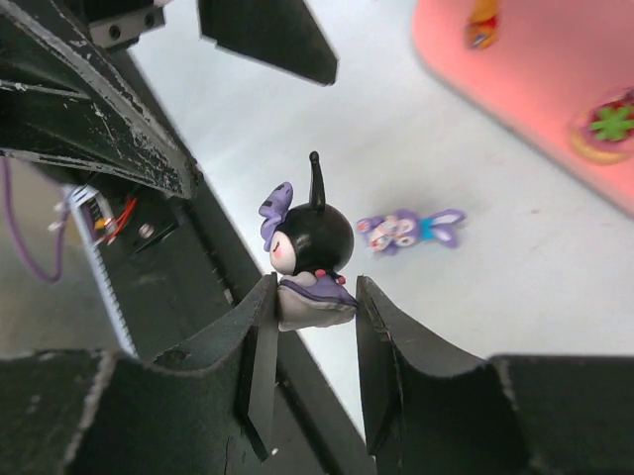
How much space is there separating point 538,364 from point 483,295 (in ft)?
1.114

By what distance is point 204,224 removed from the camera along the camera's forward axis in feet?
1.474

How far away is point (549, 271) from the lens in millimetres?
338

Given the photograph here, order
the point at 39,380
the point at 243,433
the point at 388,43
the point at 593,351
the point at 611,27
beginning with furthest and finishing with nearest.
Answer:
1. the point at 388,43
2. the point at 611,27
3. the point at 593,351
4. the point at 243,433
5. the point at 39,380

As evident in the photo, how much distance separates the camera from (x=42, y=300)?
18.42 inches

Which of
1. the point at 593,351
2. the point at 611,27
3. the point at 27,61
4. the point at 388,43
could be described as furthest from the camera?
the point at 388,43

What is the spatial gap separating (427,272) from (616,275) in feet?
0.511

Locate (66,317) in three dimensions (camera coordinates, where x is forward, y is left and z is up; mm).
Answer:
(450, 299, -90)

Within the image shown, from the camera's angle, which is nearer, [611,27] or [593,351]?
[593,351]

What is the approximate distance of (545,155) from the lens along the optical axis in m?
0.373

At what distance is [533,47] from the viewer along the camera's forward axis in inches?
15.12

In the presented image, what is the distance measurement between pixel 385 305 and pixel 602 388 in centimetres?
7.8

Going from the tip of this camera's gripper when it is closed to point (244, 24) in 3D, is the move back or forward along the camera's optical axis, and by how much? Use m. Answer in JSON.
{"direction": "forward", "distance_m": 0.028}

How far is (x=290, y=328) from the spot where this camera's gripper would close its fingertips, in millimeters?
21

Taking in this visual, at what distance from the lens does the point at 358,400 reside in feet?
1.126

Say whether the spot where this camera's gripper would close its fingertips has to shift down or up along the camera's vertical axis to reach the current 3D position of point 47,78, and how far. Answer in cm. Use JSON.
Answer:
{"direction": "up", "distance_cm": 6.2}

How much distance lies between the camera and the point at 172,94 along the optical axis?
534mm

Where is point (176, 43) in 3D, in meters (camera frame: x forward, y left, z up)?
(0.570, 0.215, 0.293)

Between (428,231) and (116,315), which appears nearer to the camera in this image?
(428,231)

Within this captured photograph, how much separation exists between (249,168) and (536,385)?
1.474ft

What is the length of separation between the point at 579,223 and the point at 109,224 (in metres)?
0.513

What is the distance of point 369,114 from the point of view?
441mm

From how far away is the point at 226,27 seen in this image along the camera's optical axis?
18.3 cm

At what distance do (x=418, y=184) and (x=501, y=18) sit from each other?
19.9cm

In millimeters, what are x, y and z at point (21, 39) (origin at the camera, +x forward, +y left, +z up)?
(98, 77, 51)

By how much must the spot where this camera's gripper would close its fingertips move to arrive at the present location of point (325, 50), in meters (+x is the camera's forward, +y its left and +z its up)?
(0.019, -0.003, 0.100)

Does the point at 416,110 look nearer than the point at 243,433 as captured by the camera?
No
